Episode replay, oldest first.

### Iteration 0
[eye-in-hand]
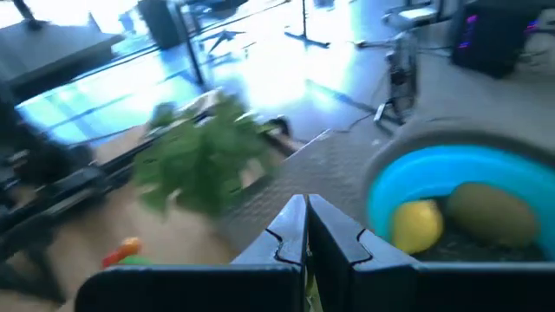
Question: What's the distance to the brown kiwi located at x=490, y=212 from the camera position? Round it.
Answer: It's 0.25 m away.


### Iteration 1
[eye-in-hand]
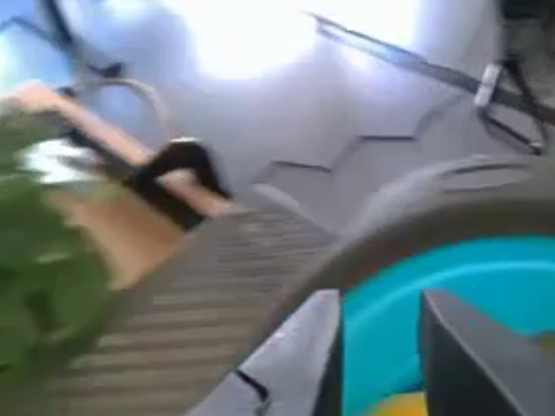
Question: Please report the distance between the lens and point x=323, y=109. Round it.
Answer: The camera is 2.08 m from point x=323, y=109.

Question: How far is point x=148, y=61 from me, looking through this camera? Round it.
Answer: Its depth is about 2.45 m.

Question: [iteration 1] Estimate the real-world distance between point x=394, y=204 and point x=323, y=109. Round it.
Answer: Just about 1.85 m.

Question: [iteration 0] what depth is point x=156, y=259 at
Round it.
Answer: 0.45 m or so.

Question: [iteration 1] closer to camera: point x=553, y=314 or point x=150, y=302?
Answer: Should be point x=553, y=314.

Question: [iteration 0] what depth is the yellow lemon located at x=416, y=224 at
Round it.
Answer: The yellow lemon located at x=416, y=224 sits about 0.25 m away.

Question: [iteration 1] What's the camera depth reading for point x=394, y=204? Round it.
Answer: Close to 0.25 m.

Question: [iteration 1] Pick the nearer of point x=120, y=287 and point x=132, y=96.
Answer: The nearer one is point x=120, y=287.

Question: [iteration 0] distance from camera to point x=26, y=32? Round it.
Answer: Roughly 0.95 m.

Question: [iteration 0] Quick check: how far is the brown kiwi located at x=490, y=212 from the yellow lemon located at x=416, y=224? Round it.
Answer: It's about 0.07 m.

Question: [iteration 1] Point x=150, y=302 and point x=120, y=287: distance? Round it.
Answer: Estimated: 0.02 m.

